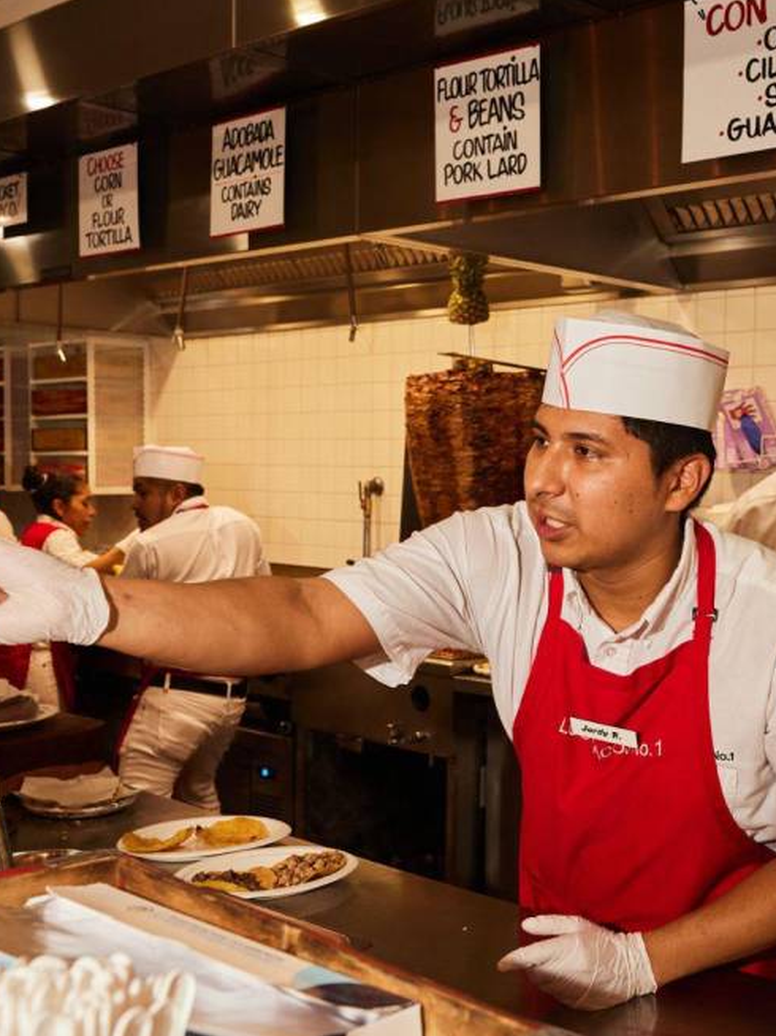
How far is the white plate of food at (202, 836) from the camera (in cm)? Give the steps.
Opposite edges: (118, 850), (290, 827)
Real span ≈ 31.0 cm
Apparent span = sqrt((290 - 118)^2 + (850 - 827)^2) = 174 px
Focal length ≈ 1300 px
Depth = focal length * real span / apparent span = 1300 * 31.0 / 174 = 231.6 cm
